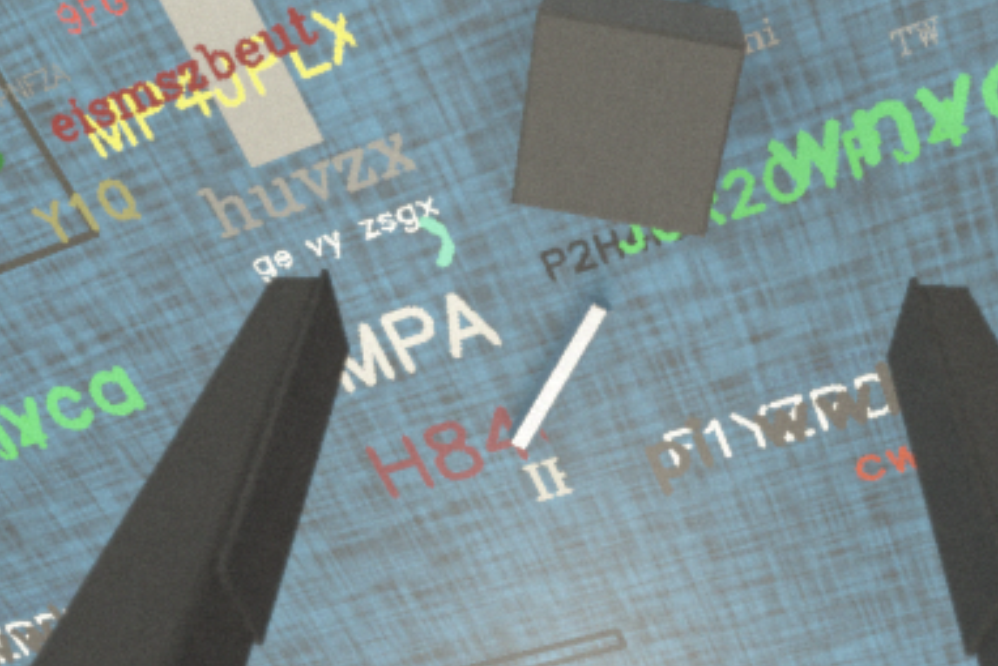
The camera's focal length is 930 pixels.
Question: to reach the driver bit do the jaws go right? (yes/no)
Answer: No.

Question: How far forward until the jaws are level with the cube?
Answer: It's 10.3 cm.

Question: Robot, is the spot at pixel (544, 186) under 21 cm from your finger tips? (yes/no)
Answer: Yes.

Question: Whether the spot at pixel (693, 272) is to the gripper's right. (yes/no)
Answer: Yes.

